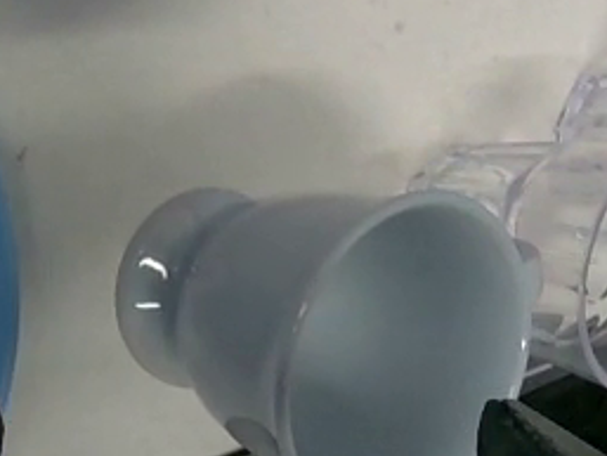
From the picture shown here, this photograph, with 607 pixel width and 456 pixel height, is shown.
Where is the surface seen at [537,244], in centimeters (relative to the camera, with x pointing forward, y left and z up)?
(29.2, -7.3, -0.6)

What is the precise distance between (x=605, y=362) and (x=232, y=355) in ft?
0.491

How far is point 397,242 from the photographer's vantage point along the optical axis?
0.252 m

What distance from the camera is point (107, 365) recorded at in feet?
0.925

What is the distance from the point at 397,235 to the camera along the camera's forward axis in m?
0.248

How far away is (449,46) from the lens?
13.96 inches

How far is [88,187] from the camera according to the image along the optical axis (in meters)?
0.270

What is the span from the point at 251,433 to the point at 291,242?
4.8 cm

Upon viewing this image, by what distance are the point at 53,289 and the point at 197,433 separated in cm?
7.5

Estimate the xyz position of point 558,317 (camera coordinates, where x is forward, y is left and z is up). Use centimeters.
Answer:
(29.0, -8.0, -2.9)

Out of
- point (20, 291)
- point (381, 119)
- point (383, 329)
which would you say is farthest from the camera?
point (381, 119)

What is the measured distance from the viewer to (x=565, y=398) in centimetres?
41.7

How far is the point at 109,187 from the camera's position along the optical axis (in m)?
0.274

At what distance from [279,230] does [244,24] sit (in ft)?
0.293

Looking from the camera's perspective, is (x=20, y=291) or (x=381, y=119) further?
(x=381, y=119)

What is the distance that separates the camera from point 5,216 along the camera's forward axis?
0.760ft

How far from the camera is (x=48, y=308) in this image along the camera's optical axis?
0.267 m

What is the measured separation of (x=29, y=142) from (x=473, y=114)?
0.182 m

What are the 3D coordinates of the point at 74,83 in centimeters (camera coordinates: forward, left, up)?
(26.3, 6.5, 4.0)

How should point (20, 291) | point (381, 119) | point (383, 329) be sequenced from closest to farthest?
point (20, 291) → point (383, 329) → point (381, 119)

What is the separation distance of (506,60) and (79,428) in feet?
0.719
